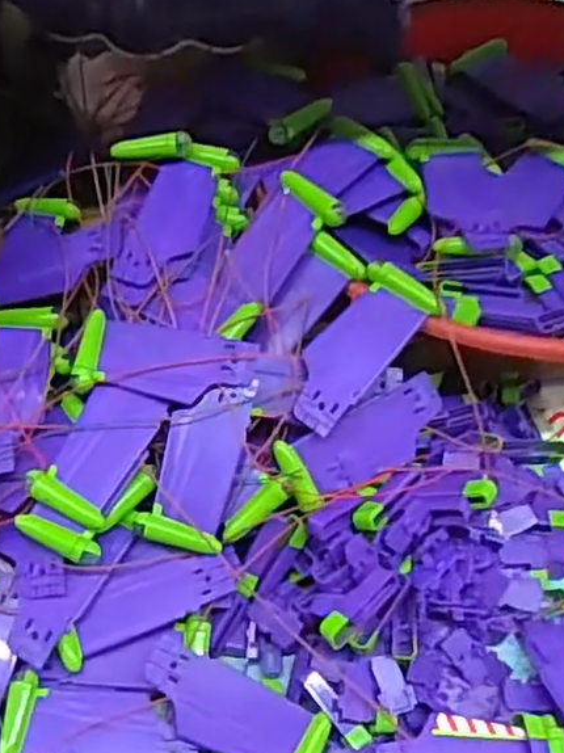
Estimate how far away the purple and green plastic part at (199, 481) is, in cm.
39.6
